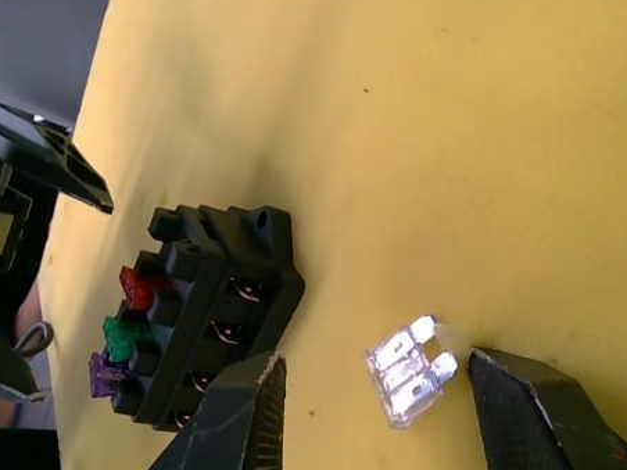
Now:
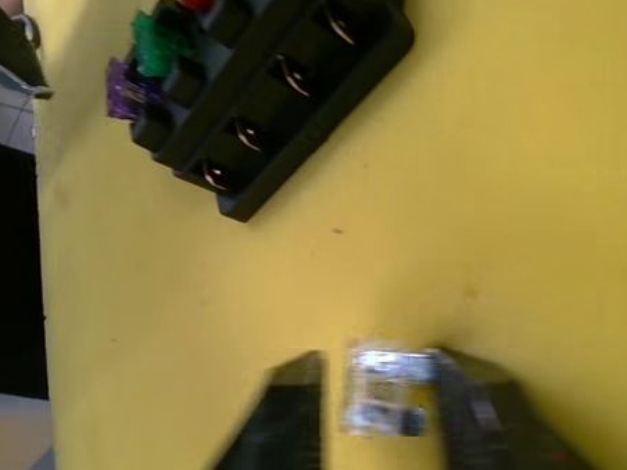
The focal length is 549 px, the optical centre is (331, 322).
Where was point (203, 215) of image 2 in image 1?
hidden
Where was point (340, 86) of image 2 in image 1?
[260, 331]
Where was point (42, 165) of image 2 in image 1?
[63, 441]
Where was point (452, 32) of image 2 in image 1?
[325, 276]
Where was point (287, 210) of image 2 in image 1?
hidden
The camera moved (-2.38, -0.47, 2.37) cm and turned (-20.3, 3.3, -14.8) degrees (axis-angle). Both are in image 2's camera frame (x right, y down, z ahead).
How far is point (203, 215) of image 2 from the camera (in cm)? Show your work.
In image 1: hidden, so can't triangulate
Depth ≈ 16.9 cm
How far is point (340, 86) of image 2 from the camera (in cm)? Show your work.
In image 1: (260, 331)
Lens distortion: small
Corrected for the turn = (260, 331) rotated by (20.3, -3.3, 14.8) degrees = (248, 106)
Disparity in x = 248 − 340 = -92 px
Pixels from centre = 248 − 331 = -83 px
Depth = (focal length × move right − pixels from centre × move ahead) / disparity = (549 × (-2.38) − (-83) × 2.37) / (-92) = (-1306.62 − (-196.71)) / (-92) = -1109.91 / (-92) = 12.1 cm
